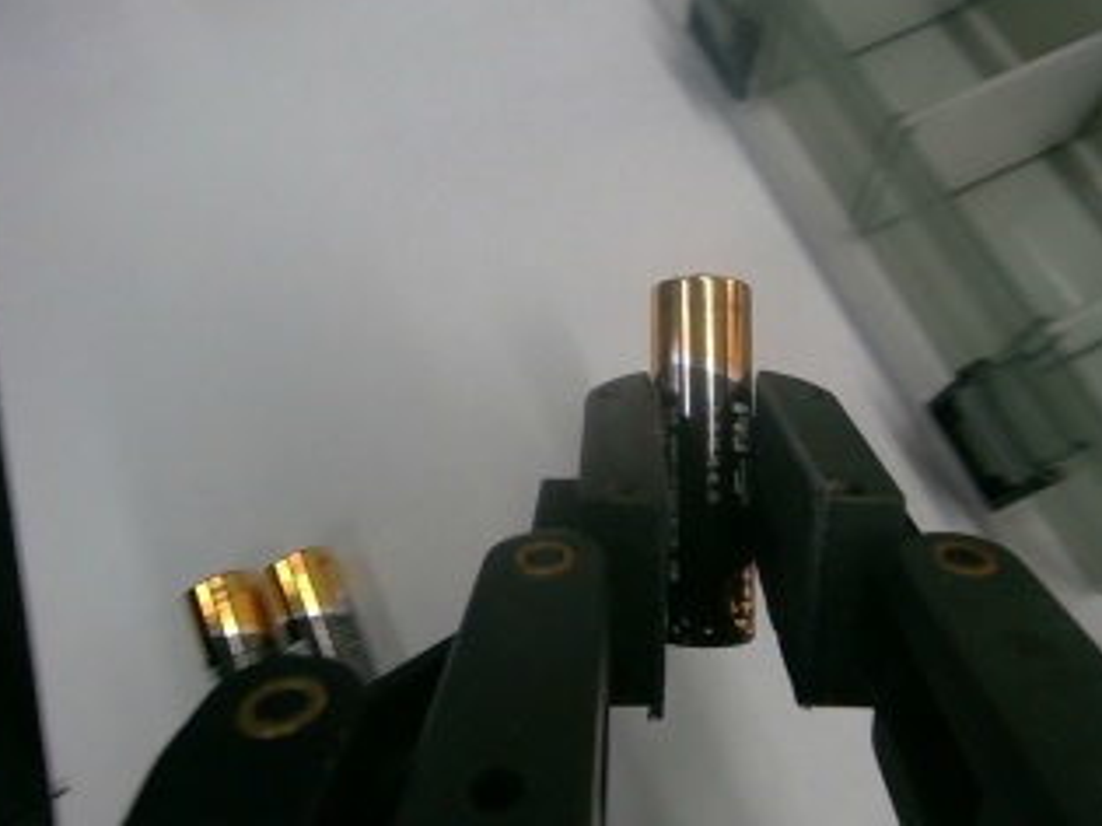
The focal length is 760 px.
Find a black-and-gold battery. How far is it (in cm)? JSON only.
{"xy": [306, 582], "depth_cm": 15.4}
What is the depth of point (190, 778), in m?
0.050
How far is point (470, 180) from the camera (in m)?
0.197
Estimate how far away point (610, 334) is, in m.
0.182
